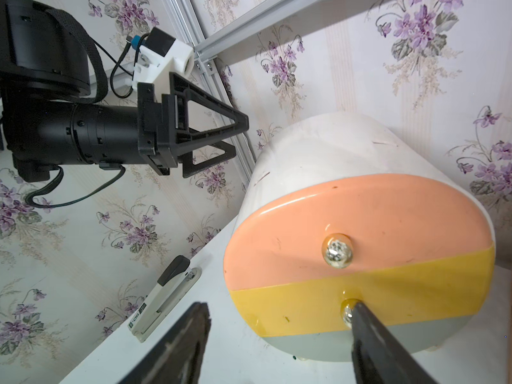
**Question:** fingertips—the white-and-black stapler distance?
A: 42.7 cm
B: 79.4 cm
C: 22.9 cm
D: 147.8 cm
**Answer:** A

